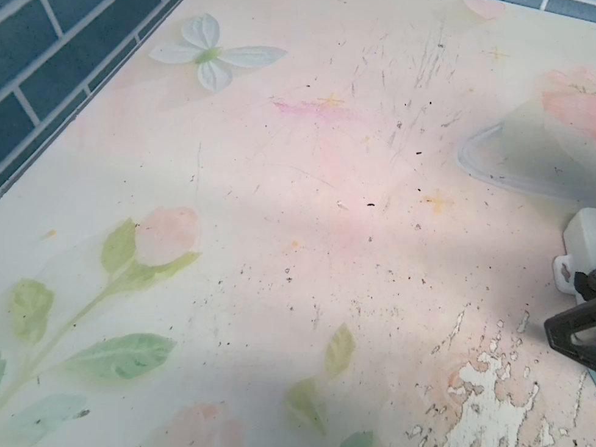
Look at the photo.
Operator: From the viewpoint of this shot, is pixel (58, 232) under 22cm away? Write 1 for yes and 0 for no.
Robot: 0
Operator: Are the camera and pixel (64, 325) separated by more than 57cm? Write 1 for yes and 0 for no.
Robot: 0
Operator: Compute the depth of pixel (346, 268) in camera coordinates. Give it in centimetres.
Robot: ~27.5cm.
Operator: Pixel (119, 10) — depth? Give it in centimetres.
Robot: ~49.3cm.
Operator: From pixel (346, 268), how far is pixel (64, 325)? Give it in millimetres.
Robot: ~163mm.
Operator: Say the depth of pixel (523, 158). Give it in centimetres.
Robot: ~32.3cm.
